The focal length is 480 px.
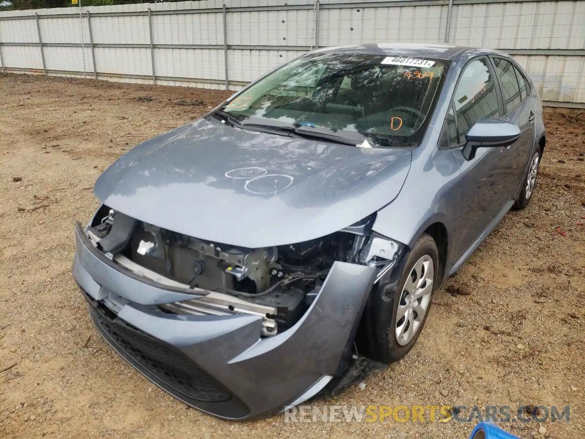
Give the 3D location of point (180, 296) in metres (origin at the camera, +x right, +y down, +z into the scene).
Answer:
(-0.47, 0.33, 2.00)

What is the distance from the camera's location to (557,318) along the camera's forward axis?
10.0 ft

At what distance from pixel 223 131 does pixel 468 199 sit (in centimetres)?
157

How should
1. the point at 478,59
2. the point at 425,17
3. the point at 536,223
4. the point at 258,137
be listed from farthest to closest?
the point at 425,17, the point at 536,223, the point at 478,59, the point at 258,137

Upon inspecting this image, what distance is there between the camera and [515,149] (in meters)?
3.67

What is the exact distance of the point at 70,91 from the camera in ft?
44.1

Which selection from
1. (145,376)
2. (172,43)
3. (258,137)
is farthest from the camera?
(172,43)

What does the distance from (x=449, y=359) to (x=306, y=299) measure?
1.09 meters

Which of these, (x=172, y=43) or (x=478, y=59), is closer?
(x=478, y=59)

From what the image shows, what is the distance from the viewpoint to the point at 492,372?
2.56 m

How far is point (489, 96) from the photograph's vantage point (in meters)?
3.43

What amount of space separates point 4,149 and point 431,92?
6.68 meters

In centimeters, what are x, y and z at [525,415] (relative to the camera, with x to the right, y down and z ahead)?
(112, 94, 228)

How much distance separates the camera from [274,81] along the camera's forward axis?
11.8ft

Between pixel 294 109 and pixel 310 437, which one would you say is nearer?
pixel 310 437

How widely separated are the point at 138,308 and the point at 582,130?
8728 mm

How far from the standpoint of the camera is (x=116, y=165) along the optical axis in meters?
2.75

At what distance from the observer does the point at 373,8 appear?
34.0ft

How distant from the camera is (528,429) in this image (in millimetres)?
2213

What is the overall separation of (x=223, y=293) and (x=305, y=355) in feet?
1.45

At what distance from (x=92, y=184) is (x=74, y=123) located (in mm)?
4296

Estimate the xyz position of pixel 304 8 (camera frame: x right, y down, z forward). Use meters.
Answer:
(0.29, -4.97, 11.21)
